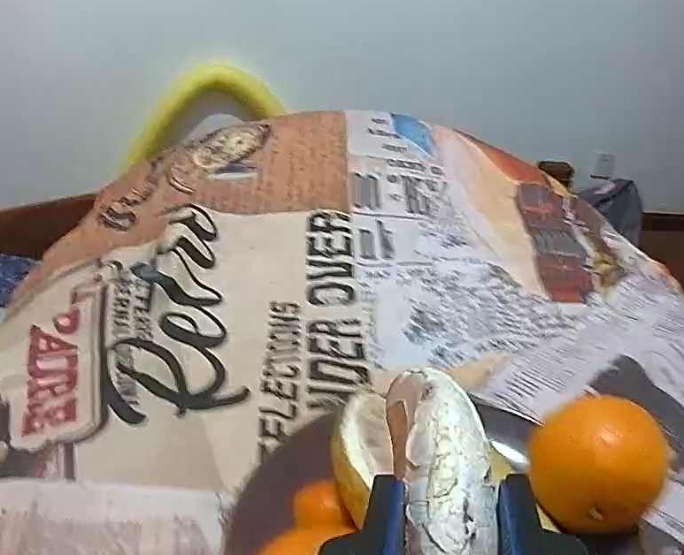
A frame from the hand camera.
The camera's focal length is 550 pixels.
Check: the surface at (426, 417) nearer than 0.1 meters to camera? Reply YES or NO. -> NO.
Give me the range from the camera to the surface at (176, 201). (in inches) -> 22 inches.
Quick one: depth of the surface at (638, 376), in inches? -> 13 inches.
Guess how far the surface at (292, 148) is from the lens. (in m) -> 0.60 meters.
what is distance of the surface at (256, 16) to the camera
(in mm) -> 1287 millimeters.
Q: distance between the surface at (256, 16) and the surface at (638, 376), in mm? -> 1293 millimeters.
